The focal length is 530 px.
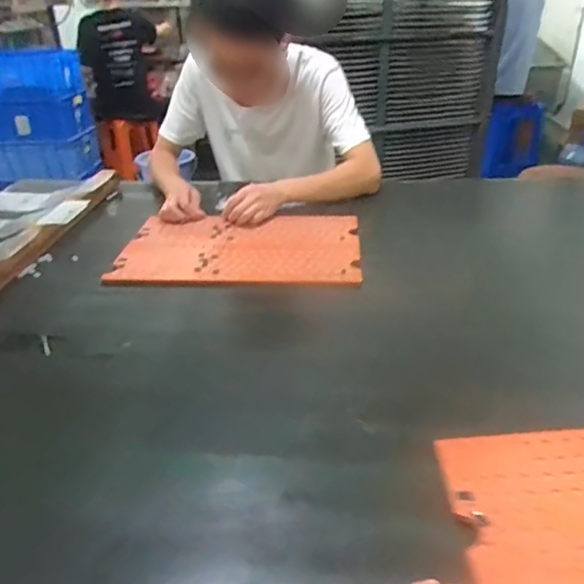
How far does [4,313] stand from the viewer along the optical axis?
2.948ft

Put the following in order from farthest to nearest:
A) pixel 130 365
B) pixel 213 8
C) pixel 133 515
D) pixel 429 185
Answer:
pixel 429 185 > pixel 213 8 > pixel 130 365 > pixel 133 515

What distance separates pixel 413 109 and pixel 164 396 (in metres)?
2.088

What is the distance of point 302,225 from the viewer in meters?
1.060

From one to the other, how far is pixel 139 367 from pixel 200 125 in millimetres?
899

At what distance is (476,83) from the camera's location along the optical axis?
2.454 m

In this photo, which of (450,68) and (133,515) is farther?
(450,68)

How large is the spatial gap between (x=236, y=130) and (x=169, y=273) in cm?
61.8

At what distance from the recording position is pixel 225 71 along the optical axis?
1.137 meters

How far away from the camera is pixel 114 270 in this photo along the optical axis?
0.928 m

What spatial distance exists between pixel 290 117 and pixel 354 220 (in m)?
0.411

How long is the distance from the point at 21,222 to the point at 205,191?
471 mm

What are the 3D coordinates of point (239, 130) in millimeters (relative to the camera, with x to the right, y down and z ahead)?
(-136, -420, 1368)

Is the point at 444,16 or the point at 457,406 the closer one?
the point at 457,406

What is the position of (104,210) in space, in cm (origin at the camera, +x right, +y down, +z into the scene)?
(-47.7, -20.8, 133.9)

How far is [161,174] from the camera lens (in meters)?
1.185

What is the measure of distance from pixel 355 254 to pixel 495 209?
2.131 ft

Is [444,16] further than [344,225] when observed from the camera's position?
Yes

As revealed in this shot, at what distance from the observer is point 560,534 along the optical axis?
45.0 cm

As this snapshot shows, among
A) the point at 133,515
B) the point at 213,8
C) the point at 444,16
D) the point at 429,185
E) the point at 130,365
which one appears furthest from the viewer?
the point at 444,16

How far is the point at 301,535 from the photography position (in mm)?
476

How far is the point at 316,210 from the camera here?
1199 millimetres

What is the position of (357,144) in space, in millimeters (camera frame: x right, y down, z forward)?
(157, -355, 1272)
